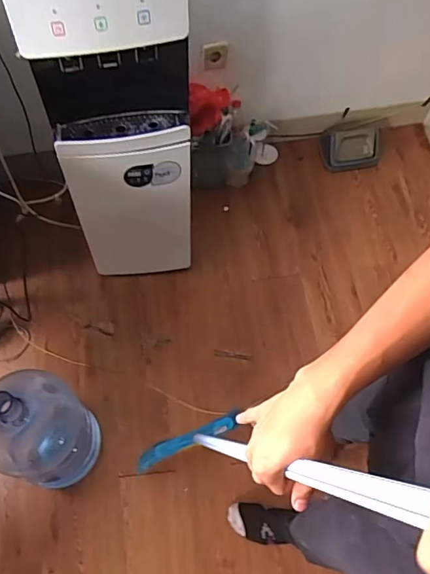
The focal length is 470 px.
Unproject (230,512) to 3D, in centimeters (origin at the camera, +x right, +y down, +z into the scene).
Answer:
(4.3, 63.5, 125.4)

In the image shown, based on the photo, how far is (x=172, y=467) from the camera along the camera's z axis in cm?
130.3

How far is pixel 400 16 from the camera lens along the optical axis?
1.595 m

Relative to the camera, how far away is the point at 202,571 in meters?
1.186

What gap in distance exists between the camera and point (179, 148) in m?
1.178

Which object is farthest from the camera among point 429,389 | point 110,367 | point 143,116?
point 110,367

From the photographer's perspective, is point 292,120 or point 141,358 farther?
point 292,120

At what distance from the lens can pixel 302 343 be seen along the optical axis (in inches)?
59.53

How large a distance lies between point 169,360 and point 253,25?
104.0cm

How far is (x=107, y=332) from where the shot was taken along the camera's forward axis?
152.8 cm

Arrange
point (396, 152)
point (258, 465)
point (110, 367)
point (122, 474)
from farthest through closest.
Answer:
point (396, 152)
point (110, 367)
point (122, 474)
point (258, 465)

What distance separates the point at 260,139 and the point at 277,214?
265 millimetres

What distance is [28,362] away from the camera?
1.480 metres

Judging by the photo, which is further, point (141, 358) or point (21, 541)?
point (141, 358)

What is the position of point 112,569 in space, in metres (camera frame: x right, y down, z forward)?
(-0.282, 0.781, 1.181)

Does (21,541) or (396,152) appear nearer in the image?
(21,541)

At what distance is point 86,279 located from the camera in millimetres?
1610

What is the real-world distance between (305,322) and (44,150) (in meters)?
1.098

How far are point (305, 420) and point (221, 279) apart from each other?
4.016 feet

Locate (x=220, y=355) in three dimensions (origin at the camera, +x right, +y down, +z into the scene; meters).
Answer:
(0.014, 0.226, 1.506)

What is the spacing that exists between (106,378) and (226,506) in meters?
0.535

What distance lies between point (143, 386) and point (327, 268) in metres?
0.752

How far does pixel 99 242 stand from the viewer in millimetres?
1469
